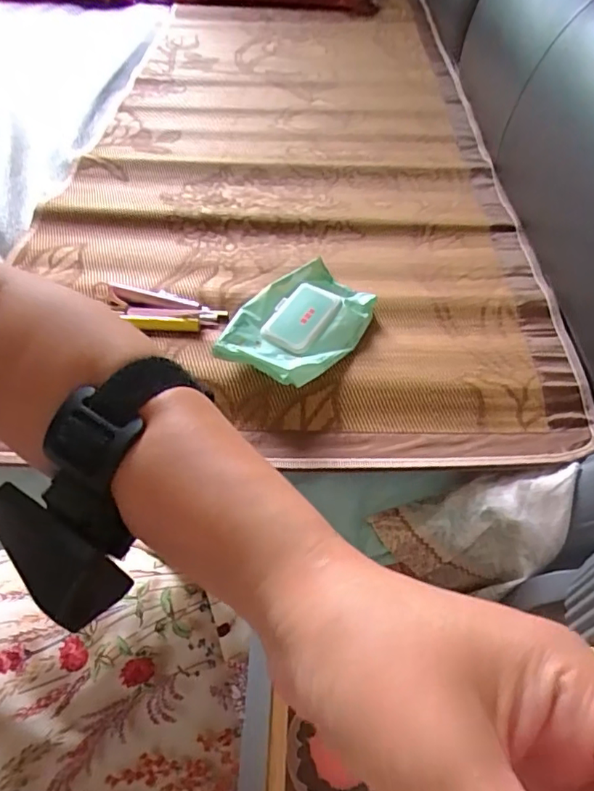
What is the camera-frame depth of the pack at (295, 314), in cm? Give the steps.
Opposite edges: (323, 261), (251, 367)
Real size across the line of sight ≈ 15.2 cm
Apparent size = √((323 − 251)² + (367 − 261)²) = 128 px
Focal length ≈ 520 px
Distance = focal length × real size ÷ apparent size = 520 × 15.2 ÷ 128 = 61.8 cm
